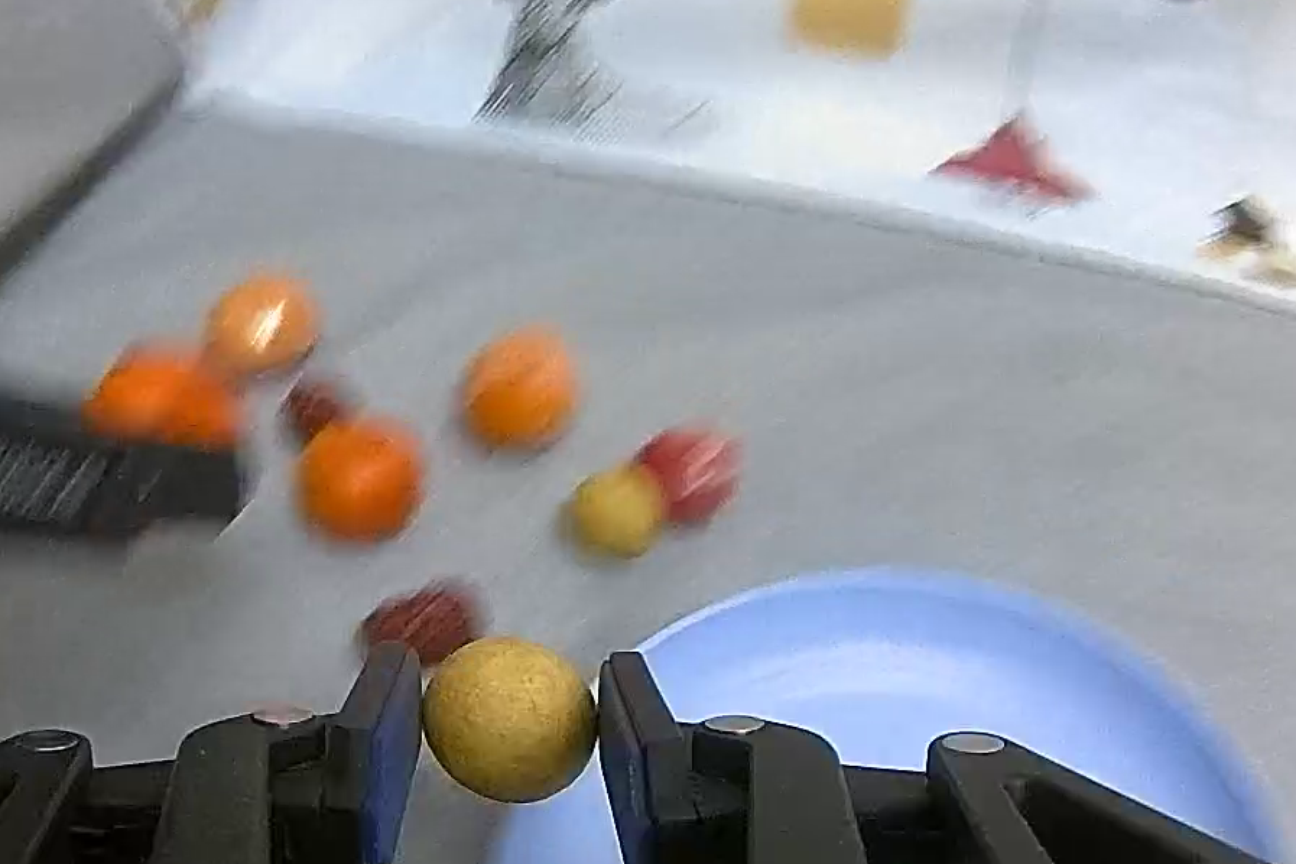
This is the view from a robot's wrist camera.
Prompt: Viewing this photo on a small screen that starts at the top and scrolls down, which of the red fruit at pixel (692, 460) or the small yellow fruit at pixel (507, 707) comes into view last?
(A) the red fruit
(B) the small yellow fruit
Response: B

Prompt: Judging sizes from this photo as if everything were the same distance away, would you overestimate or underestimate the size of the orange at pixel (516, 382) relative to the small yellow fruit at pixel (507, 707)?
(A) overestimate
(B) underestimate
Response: B

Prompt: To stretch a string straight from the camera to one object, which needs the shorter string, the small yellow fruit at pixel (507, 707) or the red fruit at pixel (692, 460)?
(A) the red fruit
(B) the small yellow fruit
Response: B

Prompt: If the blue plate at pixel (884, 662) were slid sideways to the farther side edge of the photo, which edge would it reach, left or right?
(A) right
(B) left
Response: B

